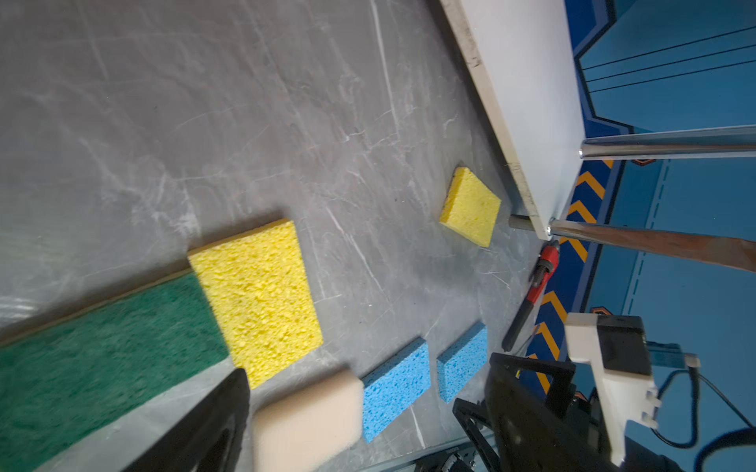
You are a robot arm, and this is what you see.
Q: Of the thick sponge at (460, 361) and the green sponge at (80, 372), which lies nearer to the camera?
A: The green sponge
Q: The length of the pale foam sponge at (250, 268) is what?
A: Roughly 11.9 centimetres
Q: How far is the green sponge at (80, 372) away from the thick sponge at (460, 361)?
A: Roughly 43.9 centimetres
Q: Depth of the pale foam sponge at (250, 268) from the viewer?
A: Roughly 20.4 centimetres
